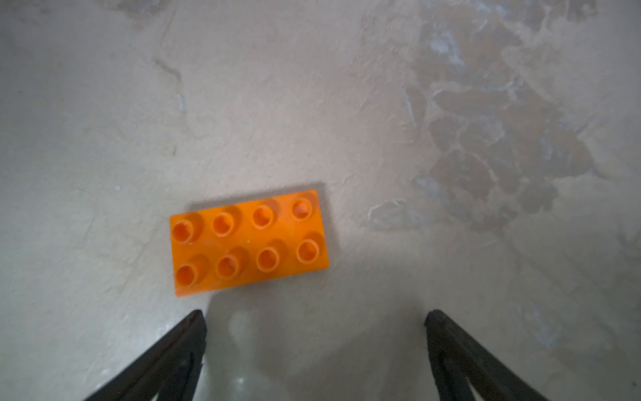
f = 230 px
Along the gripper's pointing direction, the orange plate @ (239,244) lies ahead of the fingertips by 1.3 cm.
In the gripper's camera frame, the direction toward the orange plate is up.
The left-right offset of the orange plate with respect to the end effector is 3.3 cm to the left.
